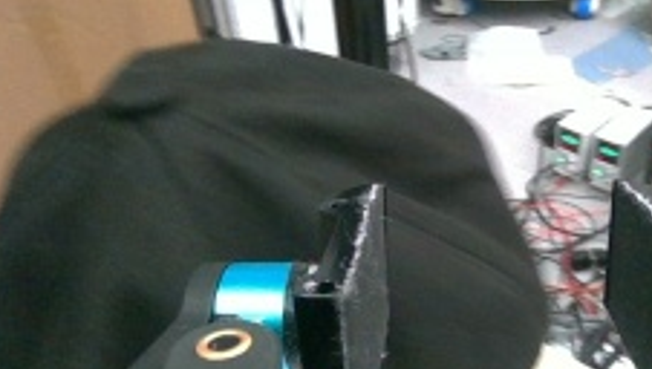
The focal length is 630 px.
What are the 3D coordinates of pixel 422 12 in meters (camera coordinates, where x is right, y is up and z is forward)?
(0.430, 0.754, 2.742)

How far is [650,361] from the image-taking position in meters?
0.085

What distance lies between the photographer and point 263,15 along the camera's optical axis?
1781mm

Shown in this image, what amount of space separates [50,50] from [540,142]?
129.7 centimetres

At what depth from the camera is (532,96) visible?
205.0cm

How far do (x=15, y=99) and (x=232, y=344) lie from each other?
1689mm

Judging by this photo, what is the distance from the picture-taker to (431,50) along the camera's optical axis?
95.40 inches

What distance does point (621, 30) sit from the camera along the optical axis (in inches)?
94.96

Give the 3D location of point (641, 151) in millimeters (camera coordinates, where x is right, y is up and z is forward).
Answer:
(807, 87, 1498)

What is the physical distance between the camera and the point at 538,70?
219.4 centimetres

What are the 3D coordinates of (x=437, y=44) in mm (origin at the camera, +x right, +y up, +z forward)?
(445, 556, 2468)

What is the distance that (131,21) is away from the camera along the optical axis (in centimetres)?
163.9

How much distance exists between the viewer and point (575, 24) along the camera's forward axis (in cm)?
251.0

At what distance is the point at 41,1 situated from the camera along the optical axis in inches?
60.00
